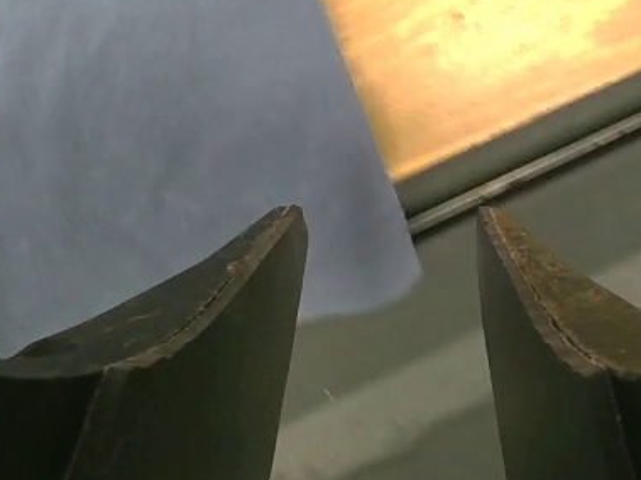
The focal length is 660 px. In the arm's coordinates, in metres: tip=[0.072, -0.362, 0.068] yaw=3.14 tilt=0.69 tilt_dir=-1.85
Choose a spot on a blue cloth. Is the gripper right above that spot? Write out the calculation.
Blue cloth: pixel (109, 76)
Where the gripper would land: (360, 169)
Gap right in the image ≈ -0.067 m
Gap up in the image ≈ 0.030 m
Image right, in the arm's axes = (cos(yaw), sin(yaw)) = (cos(3.14), sin(3.14)) = (-1.000, 0.002)
Image up, in the arm's axes = (-sin(yaw), cos(yaw)) = (-0.002, -1.000)
Move = gap right × image right + gap up × image up = -0.067 × (-1.000, 0.002) + 0.030 × (-0.002, -1.000) = (0.067, -0.030) m
Target = tip + move = (0.072, -0.362) + (0.067, -0.030) = (0.139, -0.392) m
Length of the move = √(0.067² + (-0.030)²) = 0.073 m
Lined up (within 0.02 m)? 0.073 ≥ 0.02, so no
